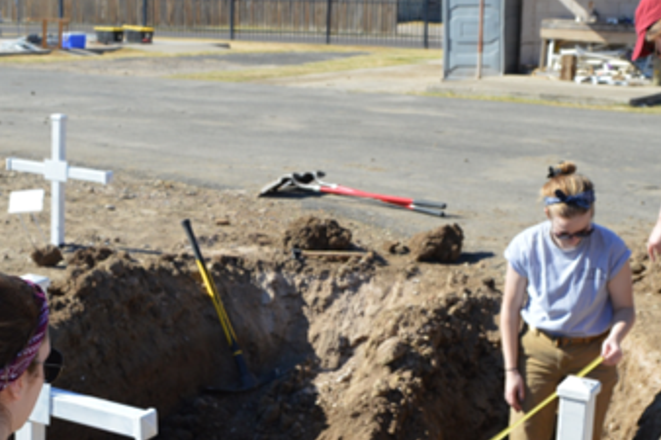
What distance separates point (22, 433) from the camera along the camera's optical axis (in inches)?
149

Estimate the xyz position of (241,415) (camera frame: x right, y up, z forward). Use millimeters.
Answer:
(-569, -1249, 7183)

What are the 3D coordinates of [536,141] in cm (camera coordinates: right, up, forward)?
(260, 98, 1445)

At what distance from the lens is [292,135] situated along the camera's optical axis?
14.5 m

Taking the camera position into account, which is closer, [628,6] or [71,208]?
[71,208]

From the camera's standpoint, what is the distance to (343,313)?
751 centimetres

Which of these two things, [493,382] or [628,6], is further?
[628,6]

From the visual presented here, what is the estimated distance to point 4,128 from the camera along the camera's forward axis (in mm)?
14355

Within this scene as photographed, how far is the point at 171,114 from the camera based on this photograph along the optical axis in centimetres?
1639

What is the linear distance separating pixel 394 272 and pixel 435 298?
20.9 inches

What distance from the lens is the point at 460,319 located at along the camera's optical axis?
23.3ft

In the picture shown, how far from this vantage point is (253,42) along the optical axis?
122ft

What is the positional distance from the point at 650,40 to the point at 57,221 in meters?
4.62

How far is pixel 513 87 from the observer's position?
2148cm

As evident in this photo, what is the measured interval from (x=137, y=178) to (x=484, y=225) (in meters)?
3.53

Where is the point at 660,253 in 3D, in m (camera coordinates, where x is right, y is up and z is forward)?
(1.42, -0.15, 4.90)

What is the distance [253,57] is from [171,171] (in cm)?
1869

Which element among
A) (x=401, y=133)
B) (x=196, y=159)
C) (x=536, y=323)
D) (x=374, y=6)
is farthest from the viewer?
(x=374, y=6)

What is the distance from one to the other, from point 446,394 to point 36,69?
19.3 metres

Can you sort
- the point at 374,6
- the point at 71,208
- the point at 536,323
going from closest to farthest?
the point at 536,323, the point at 71,208, the point at 374,6

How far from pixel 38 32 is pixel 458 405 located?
33.8 m

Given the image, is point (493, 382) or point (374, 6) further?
point (374, 6)

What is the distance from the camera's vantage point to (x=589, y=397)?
9.97 ft
